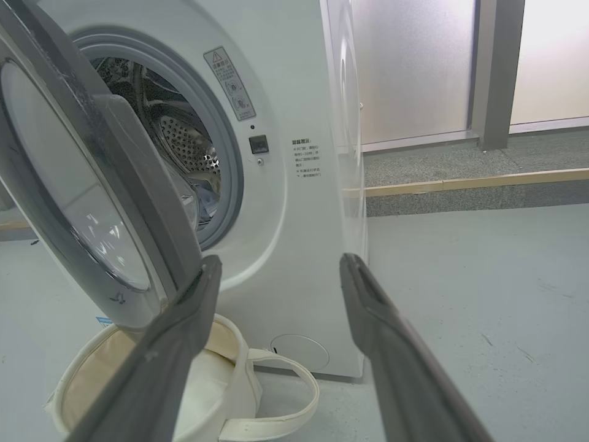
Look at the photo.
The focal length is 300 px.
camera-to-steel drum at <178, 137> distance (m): 0.796
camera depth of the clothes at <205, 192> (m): 0.529
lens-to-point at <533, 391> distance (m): 0.519
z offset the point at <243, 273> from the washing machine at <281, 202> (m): 0.080
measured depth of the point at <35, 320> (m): 0.946
